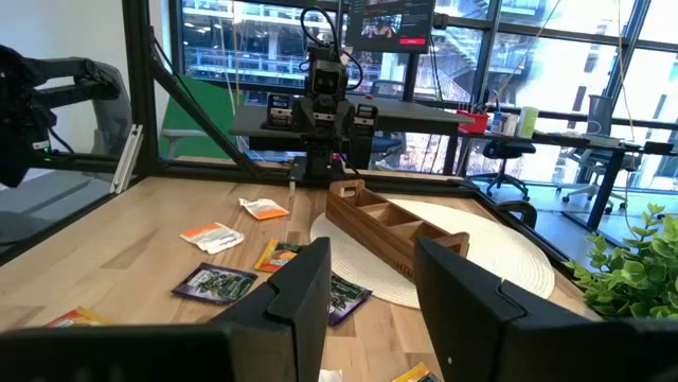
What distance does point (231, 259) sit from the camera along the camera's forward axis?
0.454m

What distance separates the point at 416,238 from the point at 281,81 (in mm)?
3254

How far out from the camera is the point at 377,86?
3.329 metres

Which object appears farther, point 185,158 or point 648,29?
point 648,29

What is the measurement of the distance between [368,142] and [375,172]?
0.713ft

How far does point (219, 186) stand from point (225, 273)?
325 mm

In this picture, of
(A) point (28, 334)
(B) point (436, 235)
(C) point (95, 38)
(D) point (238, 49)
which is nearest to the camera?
(A) point (28, 334)

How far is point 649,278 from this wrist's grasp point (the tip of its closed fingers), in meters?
0.265

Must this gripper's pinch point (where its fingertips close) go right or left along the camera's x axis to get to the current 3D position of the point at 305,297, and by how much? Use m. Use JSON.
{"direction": "left", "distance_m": 0.018}

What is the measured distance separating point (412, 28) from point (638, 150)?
2276 millimetres

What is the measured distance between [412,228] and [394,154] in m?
3.132

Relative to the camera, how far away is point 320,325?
3.30 inches

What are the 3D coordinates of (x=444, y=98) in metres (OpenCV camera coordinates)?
(1.043, -0.988, 3.638)

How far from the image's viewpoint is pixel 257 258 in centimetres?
46.4

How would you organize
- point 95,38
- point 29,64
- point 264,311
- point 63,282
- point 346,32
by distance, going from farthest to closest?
point 95,38 → point 346,32 → point 29,64 → point 63,282 → point 264,311

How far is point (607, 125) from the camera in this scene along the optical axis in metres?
3.527

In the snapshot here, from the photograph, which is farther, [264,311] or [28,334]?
[264,311]

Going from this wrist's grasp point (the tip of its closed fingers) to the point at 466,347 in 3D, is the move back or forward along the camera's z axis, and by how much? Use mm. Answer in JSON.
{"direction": "back", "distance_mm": 38}

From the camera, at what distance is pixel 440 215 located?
677 millimetres

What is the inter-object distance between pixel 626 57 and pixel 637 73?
21.3 cm

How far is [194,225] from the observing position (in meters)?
0.534

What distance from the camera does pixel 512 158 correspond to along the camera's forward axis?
133.72 inches

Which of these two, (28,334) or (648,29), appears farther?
(648,29)

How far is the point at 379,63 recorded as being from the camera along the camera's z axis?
326.2 cm

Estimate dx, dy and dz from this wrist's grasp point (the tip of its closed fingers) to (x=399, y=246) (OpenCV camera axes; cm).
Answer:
(6.3, 5.6, 35.7)

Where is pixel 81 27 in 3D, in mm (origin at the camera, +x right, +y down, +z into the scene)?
(-1732, -1073, 2224)

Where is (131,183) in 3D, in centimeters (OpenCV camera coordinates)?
(-42.5, -1.7, 67.7)
